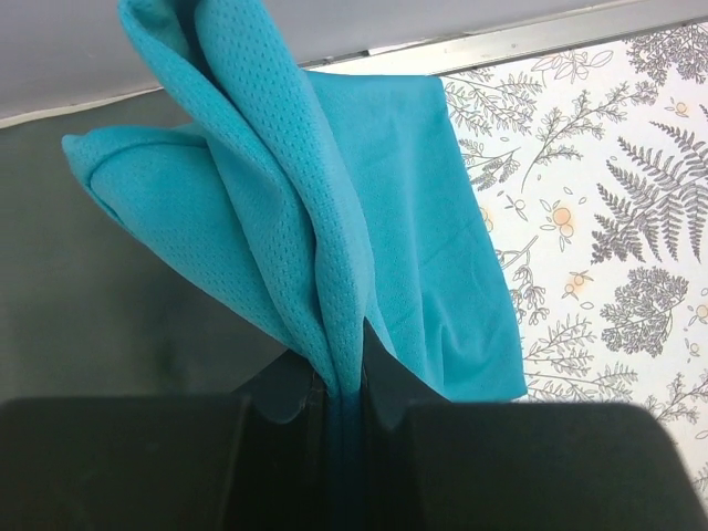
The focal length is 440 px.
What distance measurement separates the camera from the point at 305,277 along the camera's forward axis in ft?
0.307

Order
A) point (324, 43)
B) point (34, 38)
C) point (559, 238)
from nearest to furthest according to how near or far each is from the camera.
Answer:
point (34, 38), point (324, 43), point (559, 238)

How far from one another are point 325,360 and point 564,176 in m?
0.255

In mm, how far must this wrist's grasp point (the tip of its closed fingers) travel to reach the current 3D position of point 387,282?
83

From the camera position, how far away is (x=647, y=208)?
29.3cm

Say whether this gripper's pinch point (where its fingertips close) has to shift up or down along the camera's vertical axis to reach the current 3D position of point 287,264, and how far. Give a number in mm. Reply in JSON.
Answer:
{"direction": "up", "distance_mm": 19}

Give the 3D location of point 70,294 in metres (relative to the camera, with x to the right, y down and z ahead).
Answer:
(-0.146, 0.013, 0.228)

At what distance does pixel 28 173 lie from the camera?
0.746ft

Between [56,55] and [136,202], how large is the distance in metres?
0.158

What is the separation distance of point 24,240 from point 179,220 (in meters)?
0.177

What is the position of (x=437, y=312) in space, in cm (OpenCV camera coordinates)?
(5.1, 2.4, 24.0)

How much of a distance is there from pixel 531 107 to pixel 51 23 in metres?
0.269

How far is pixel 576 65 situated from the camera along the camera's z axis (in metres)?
0.291

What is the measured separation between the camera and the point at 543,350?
0.275 m

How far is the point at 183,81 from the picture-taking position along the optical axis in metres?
0.084

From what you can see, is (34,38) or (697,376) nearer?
(34,38)

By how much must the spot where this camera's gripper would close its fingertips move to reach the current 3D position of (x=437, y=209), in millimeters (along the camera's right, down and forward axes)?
(55, -53, 101)

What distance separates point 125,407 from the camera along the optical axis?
1.30 inches

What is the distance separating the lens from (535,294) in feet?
0.909

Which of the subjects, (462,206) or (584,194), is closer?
(462,206)

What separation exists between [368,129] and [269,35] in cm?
15.9

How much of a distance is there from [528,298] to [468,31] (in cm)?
18.1

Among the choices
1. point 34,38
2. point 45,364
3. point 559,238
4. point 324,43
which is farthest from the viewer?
point 559,238

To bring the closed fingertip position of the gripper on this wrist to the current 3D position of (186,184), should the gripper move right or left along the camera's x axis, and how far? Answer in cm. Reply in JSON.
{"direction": "left", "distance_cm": 3.8}

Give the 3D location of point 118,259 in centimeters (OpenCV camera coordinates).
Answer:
(-12.2, -0.5, 23.3)

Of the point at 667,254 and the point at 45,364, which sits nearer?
the point at 45,364

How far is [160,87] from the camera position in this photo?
240 millimetres
